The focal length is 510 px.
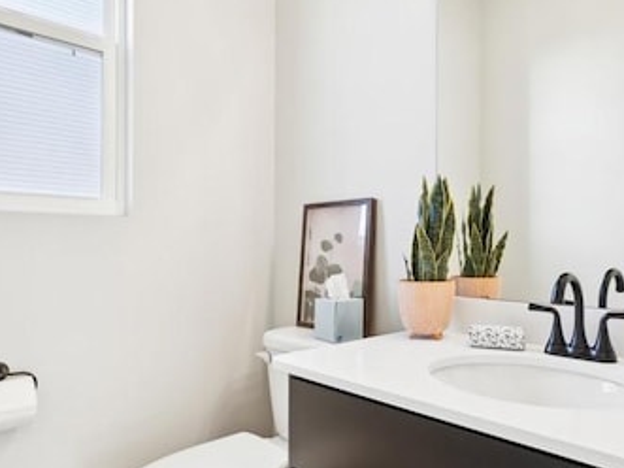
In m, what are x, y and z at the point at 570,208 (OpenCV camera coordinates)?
(0.63, -0.06, 1.18)

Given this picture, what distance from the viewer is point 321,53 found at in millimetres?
1963

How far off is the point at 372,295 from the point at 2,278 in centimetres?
111

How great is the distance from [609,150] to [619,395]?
0.55m

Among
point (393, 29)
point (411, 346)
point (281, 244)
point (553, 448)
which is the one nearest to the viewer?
point (553, 448)

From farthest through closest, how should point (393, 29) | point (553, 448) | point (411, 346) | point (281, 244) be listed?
point (281, 244) → point (393, 29) → point (411, 346) → point (553, 448)

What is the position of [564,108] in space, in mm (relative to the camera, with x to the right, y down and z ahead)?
(622, -307, 1201)

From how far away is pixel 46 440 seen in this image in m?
1.68

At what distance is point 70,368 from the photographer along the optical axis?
173 centimetres

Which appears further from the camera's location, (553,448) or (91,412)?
(91,412)

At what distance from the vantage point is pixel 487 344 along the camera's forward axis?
119 centimetres

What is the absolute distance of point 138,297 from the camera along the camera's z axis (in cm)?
186

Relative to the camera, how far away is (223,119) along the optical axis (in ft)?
6.77

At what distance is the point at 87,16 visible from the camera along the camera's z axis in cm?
189

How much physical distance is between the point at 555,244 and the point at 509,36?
57cm

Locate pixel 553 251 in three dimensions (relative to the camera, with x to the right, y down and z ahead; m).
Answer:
(0.61, 0.04, 1.21)

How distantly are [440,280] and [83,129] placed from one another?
1.28 meters

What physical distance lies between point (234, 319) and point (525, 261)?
3.88ft

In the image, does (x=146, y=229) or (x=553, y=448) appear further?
(x=146, y=229)

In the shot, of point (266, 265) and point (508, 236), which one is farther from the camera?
point (266, 265)

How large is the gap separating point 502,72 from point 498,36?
99 mm

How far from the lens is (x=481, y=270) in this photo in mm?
1387

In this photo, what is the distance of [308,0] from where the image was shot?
2049 millimetres
